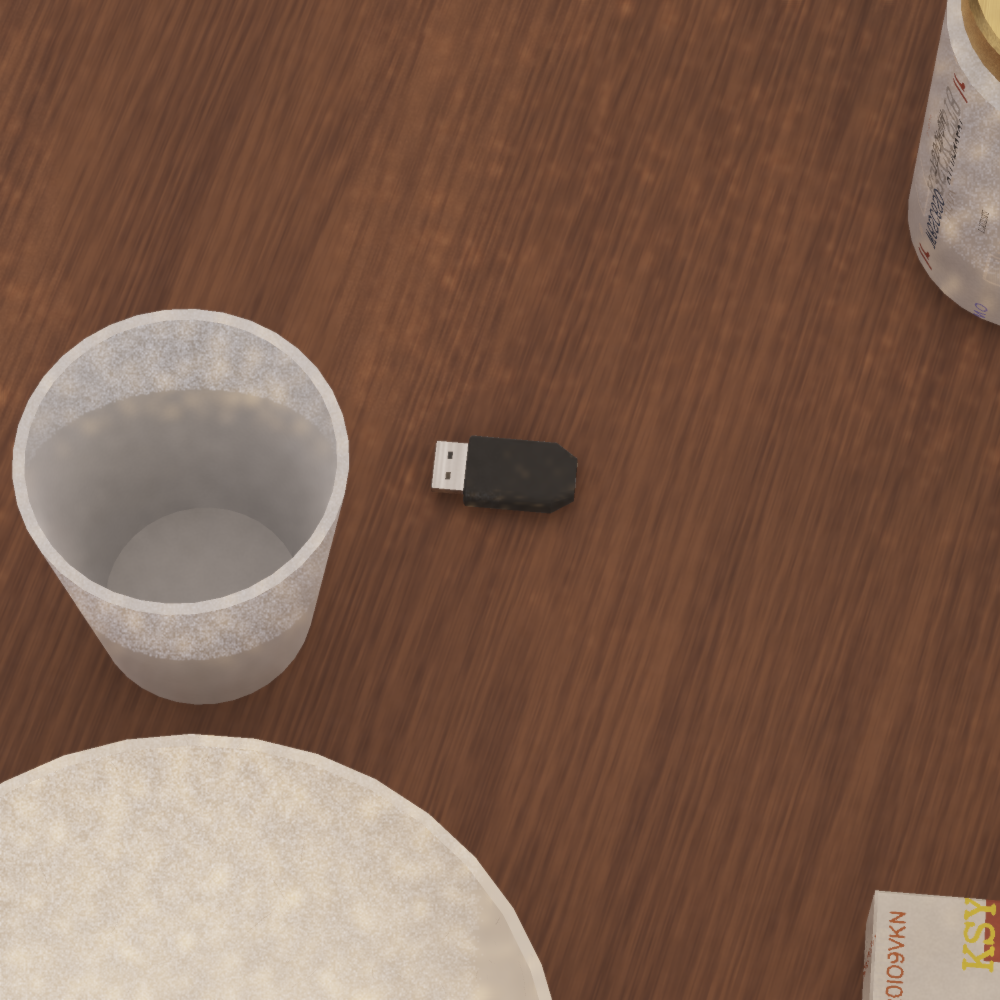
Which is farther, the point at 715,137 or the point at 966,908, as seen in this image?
the point at 715,137

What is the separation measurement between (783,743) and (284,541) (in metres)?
0.145

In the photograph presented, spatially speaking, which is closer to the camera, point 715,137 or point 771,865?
point 771,865

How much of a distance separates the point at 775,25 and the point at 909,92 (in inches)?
1.71

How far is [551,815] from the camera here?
1076 mm

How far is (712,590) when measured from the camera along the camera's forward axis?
3.618ft

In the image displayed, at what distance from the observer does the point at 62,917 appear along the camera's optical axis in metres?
1.045

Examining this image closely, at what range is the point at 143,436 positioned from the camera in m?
1.072

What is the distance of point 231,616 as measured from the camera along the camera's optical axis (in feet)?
3.312

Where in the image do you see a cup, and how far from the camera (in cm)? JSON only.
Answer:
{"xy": [186, 496], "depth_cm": 110.2}

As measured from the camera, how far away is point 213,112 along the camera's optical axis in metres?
1.163

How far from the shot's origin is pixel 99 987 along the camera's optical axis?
1.050 m

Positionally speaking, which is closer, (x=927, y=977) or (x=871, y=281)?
(x=927, y=977)

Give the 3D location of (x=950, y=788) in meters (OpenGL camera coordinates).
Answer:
(0.119, -0.076, -1.080)

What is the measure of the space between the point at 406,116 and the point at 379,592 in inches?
5.78

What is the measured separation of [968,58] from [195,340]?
20.9 centimetres

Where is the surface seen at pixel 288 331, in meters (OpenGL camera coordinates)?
(-0.059, 0.047, -1.134)

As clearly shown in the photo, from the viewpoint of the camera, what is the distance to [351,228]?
45.18 inches
